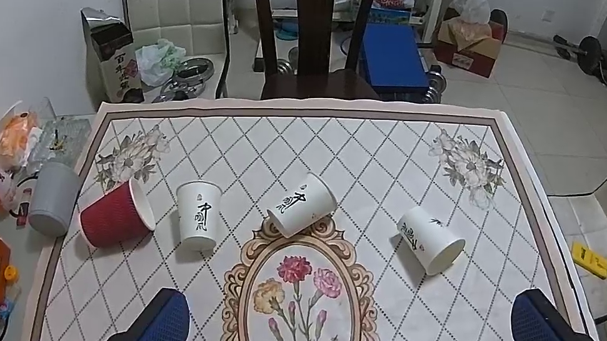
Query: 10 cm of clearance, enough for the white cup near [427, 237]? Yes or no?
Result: yes
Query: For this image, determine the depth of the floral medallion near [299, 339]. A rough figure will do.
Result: Approximately 48 cm.
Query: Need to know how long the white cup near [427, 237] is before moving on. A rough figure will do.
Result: About 10 cm, I think.
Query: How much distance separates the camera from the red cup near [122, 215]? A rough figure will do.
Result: Maybe 49 cm.
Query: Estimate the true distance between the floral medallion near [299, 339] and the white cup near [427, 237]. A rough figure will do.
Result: 23 cm or so.
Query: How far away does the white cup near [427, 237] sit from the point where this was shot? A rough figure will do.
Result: Maybe 54 cm.
